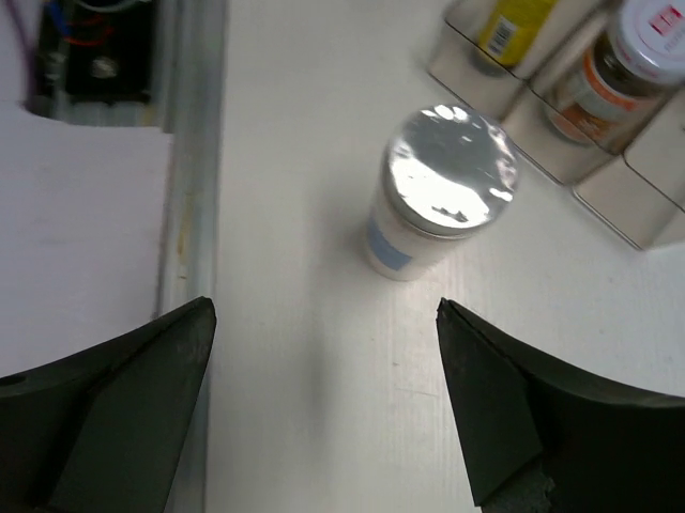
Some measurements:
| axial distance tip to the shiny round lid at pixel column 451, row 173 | 2.3 inches |
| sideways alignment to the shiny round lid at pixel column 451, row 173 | 2.0 inches right |
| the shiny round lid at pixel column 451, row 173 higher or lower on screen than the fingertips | higher |
